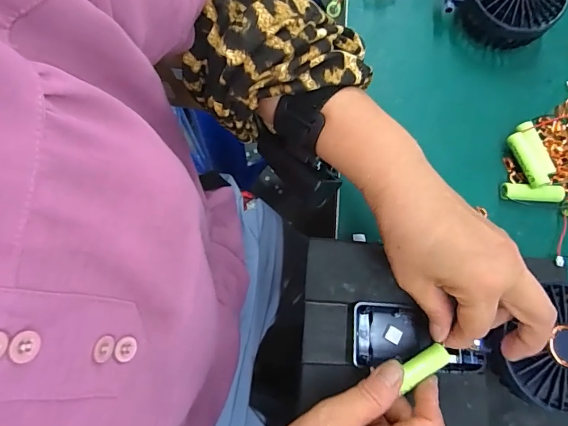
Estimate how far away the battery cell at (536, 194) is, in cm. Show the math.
Opposite edges: (500, 192), (565, 195)
Real size ≈ 5.7 cm
Size in pixels = √((565 - 500)² + (195 - 192)²) = 65 px
Focal length ≈ 400 px
Distance = focal length × real size / size in pixels = 400 × 5.7 / 65 = 35.1 cm
